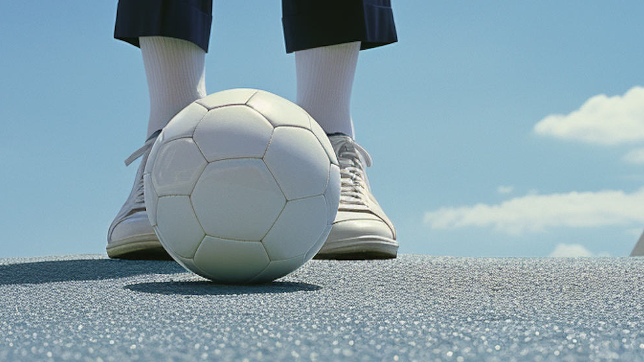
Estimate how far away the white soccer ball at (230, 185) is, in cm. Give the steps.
Opposite edges: (144, 185), (340, 185)
Real span: about 29.5 cm
Span in the image = 340 - 144 = 196 px
Focal length: about 770 px
Depth = focal length * real span / span in the image = 770 * 29.5 / 196 = 115.9 cm
